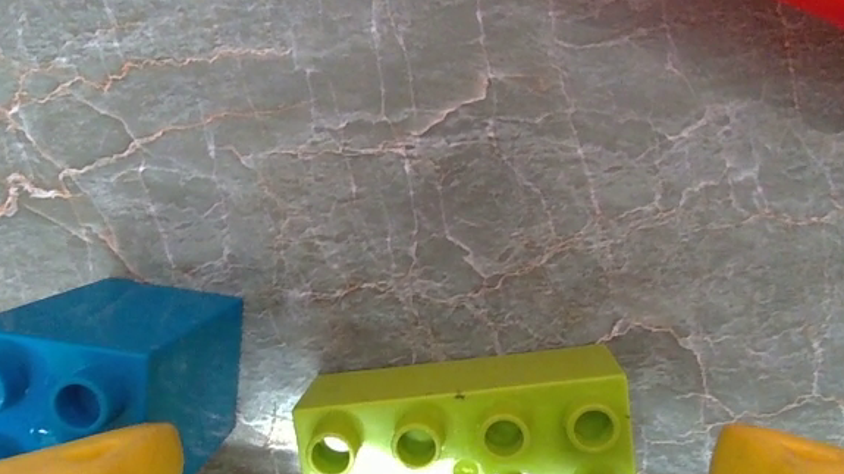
Query: If I wanted my jaws lined up with the smooth blue brick seen at (97, 364), how far would I slide sideways in cm? Reply in plain English.
Result: I'd say 5.7 centimetres left.
Query: To get the smooth blue brick seen at (97, 364) straight ahead of the gripper, up or down in its camera view? Reply in plain English.
Result: Shift up, then it points at the smooth blue brick seen at (97, 364).
Query: How much reach is still needed along the approach axis to get level with the smooth blue brick seen at (97, 364) in cm? Reply in plain English.
Result: Still 0.5 centimetres.
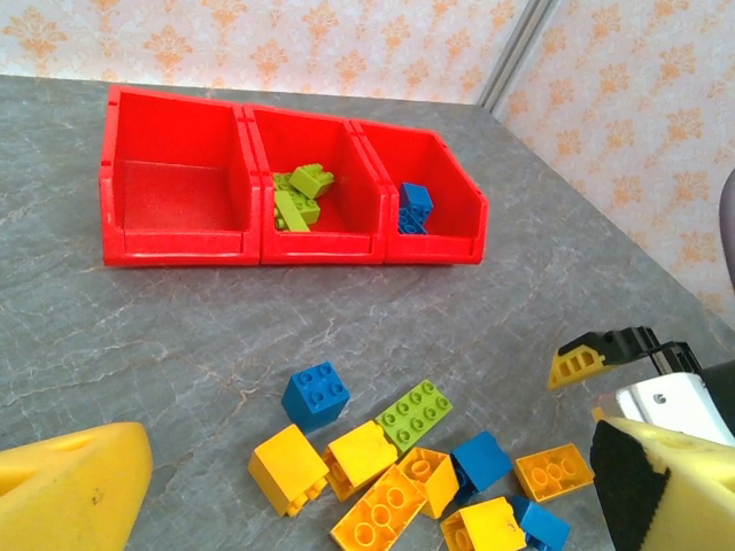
Query: If I wanted my jaws lined up with the red three-bin tray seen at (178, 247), how far would I slide sideways in cm? Reply in plain English.
Result: I'd say 15.3 centimetres left.
Query: How much reach is still needed along the approach axis to get level with the red three-bin tray in cm? Reply in plain English.
Result: Still 26.6 centimetres.
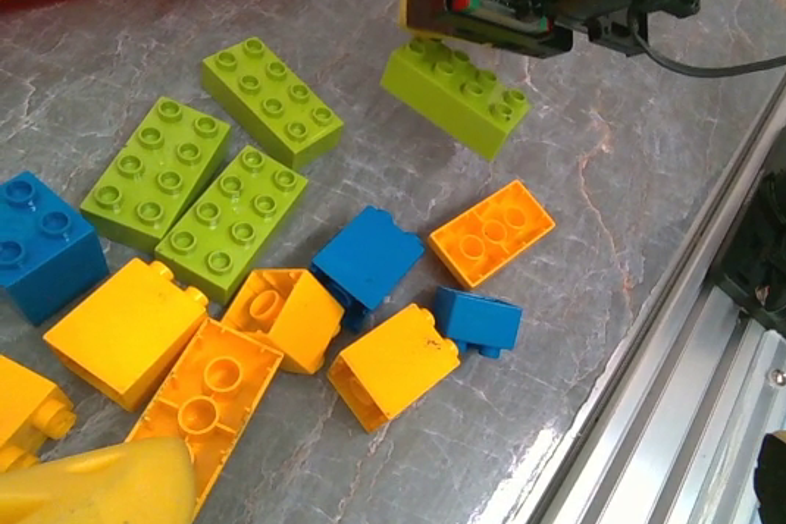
Query: If I wanted my jaws lined up with the lime brick, how far would I slide sideways in cm? Reply in plain English.
Result: I'd say 0.7 centimetres left.
Query: How much reach is still needed along the approach axis to get level with the lime brick in cm? Reply in plain English.
Result: Still 19.2 centimetres.
